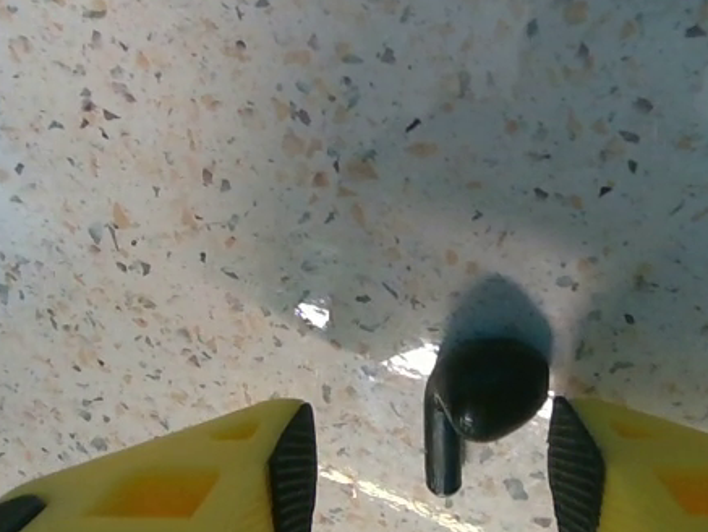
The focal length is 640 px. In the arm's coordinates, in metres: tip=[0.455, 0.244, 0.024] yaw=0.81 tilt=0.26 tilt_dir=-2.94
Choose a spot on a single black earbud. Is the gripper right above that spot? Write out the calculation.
Single black earbud: at (488, 385)
Where the gripper would land: (435, 416)
Error right in the picture ≈ 0.008 m
Error up in the picture ≈ 0.008 m
Picture right, in the arm's axes = (cos(yaw), sin(yaw)) = (cos(0.81), sin(0.81)) = (0.689, 0.724)
Picture up, in the arm's axes = (-sin(yaw), cos(yaw)) = (-0.724, 0.689)
Move = error right * picture right + error up * picture up = 0.008 * (0.689, 0.724) + 0.008 * (-0.724, 0.689) = (0.000, 0.011) m
Goal = tip + move = (0.455, 0.244) + (0.000, 0.011) = (0.455, 0.255) m
Distance to move = sqrt(0.000^2 + 0.011^2) = 0.011 m
Lined up (within 0.02 m)? 0.011 < 0.02, so yes
